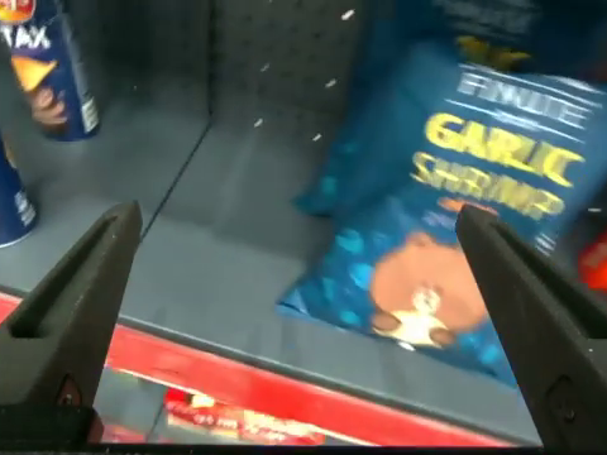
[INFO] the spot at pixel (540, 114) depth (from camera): 289 mm
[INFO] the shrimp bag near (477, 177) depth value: 313 mm
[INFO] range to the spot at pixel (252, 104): 508 mm
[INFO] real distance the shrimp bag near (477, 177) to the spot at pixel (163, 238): 280 mm
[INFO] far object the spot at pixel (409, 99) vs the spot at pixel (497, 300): the spot at pixel (409, 99)
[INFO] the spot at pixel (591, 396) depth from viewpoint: 76 mm
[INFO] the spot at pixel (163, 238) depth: 395 mm
